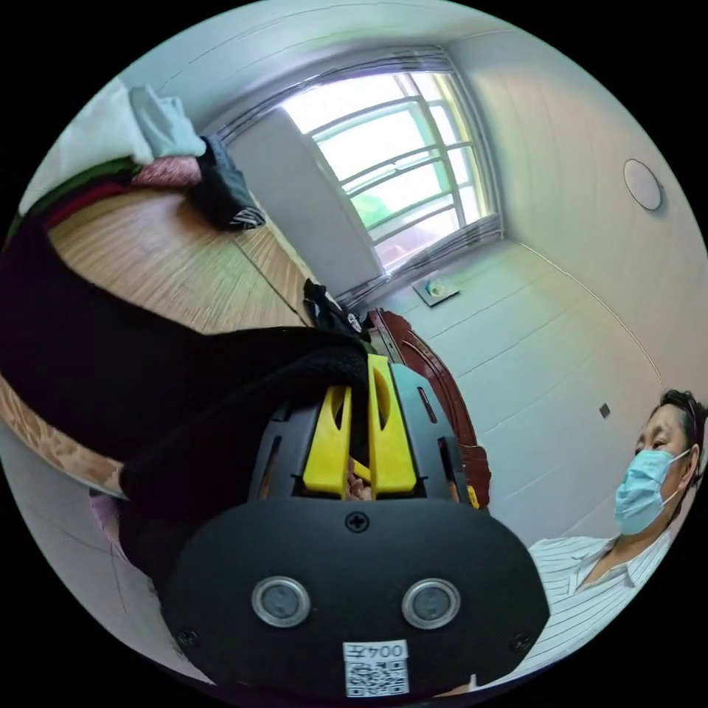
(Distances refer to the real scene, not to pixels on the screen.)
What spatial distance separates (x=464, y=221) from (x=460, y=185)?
618mm

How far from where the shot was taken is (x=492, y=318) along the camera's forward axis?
7.508 feet

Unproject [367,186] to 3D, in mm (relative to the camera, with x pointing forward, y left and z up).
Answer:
(2116, -136, 2232)

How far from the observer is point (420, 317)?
2.83 m

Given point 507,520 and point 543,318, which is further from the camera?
point 543,318

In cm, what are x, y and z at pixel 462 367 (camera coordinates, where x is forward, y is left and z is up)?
(218.9, -119.7, -7.0)

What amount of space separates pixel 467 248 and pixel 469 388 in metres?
2.51

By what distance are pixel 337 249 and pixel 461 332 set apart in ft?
6.51

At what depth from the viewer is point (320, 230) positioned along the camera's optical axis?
2385 millimetres

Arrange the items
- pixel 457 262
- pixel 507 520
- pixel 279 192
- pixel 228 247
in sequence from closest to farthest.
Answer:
1. pixel 228 247
2. pixel 507 520
3. pixel 279 192
4. pixel 457 262

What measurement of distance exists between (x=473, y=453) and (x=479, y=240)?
3346 mm

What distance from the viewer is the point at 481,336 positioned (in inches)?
88.81

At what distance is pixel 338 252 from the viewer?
8.825ft

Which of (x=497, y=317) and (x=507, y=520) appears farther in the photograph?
(x=497, y=317)

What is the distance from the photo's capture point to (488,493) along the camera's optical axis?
1.38 m

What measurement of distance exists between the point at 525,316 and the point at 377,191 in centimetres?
248.5

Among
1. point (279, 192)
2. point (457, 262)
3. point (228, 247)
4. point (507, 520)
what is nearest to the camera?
point (228, 247)

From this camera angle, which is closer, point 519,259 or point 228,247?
point 228,247

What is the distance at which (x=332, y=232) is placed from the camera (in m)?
2.45

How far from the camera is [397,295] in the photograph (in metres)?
3.25

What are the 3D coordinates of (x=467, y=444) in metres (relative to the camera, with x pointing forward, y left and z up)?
(1.701, -1.037, -0.774)

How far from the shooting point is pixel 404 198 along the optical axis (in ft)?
7.69

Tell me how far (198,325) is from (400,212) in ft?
10.14
